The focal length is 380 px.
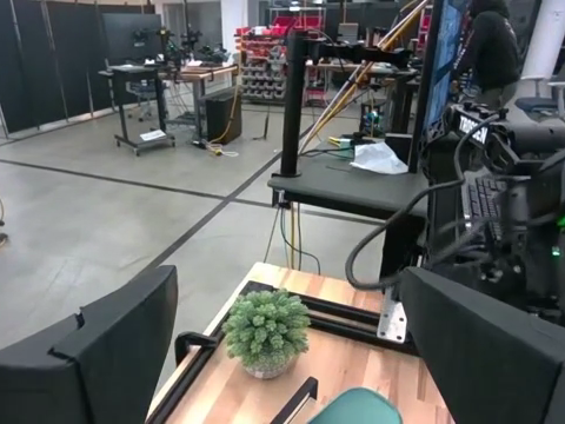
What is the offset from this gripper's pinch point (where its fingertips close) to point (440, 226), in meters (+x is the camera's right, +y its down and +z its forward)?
(0.266, 0.005, 0.560)

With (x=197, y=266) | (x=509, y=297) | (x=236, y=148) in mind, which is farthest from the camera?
(x=236, y=148)

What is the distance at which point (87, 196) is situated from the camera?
3.30 metres

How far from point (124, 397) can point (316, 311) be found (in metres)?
0.75

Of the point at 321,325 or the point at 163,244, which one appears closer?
the point at 321,325

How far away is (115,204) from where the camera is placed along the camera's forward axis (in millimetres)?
3163

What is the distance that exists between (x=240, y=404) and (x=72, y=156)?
174.95 inches

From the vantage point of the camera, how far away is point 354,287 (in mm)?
848

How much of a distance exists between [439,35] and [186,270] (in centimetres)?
195.2

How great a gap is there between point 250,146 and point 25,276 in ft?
9.63

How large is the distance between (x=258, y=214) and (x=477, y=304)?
295.2 cm

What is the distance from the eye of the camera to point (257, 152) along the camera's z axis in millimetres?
4453

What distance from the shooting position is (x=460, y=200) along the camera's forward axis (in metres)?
0.67

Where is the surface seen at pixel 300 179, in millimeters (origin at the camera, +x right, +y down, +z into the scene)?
(49, -91, 1090)

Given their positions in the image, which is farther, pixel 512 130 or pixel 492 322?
pixel 512 130

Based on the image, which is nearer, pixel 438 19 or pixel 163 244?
pixel 438 19

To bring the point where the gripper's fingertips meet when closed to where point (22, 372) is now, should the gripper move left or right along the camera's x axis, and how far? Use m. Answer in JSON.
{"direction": "left", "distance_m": 0.035}

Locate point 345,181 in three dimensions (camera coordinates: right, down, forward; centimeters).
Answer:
(17.0, -8.2, 106.7)

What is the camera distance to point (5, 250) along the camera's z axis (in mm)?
2481

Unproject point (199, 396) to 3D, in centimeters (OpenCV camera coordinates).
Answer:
(-13.4, 29.5, 59.7)

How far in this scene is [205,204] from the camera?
3194 millimetres

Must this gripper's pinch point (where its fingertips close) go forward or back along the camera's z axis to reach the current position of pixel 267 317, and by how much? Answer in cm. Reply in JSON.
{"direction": "forward", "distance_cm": 50.3}

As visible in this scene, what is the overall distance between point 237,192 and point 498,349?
339.4 cm

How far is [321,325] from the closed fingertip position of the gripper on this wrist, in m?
0.67

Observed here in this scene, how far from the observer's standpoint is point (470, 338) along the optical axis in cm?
8.0

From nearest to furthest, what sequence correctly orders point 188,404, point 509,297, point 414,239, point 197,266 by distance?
point 509,297 → point 188,404 → point 414,239 → point 197,266

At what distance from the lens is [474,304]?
83mm
